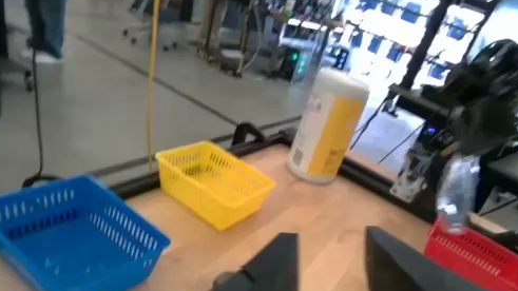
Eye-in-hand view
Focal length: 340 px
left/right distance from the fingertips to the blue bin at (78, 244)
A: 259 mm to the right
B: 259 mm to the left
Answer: B
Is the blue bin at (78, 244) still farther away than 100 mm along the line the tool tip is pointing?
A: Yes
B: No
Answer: A
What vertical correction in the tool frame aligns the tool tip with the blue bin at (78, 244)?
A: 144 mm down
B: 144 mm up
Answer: A
